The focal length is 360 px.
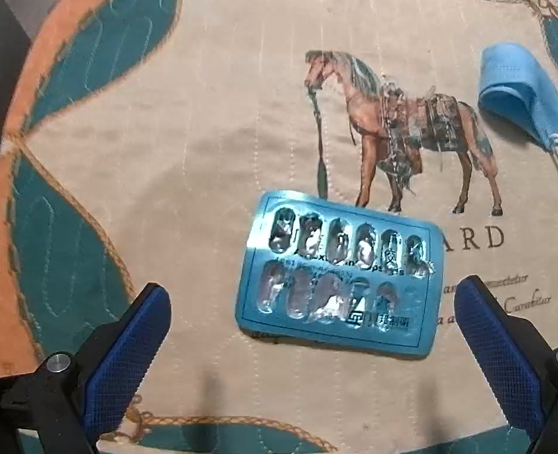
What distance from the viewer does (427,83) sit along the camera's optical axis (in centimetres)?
20.4

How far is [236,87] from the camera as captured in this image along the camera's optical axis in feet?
0.65

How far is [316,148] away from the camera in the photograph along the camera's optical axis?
19.1cm

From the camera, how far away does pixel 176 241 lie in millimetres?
175

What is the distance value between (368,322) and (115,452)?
14.5 centimetres

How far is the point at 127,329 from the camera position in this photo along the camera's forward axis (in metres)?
0.09

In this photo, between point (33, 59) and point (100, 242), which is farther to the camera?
point (33, 59)

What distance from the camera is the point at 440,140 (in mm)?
195

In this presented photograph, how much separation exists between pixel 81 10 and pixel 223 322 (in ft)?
0.77

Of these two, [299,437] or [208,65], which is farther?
[208,65]

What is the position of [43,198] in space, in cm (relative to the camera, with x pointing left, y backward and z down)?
(13.4, -17.4, -1.2)

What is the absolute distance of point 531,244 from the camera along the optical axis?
17.9 centimetres

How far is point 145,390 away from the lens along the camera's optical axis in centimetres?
15.6

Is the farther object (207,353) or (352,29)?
(352,29)

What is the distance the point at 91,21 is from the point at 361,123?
20.0 centimetres

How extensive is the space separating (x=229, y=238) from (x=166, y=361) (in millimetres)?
68

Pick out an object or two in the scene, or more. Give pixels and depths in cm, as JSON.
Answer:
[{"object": "crumpled blue face mask", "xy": [523, 97], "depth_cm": 17.3}, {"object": "empty blue blister pack", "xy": [341, 279], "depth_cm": 16.4}, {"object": "horse-print cushion", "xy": [220, 102], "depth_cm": 19.5}]

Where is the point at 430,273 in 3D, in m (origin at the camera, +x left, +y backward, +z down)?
(-0.074, -0.167, 0.024)
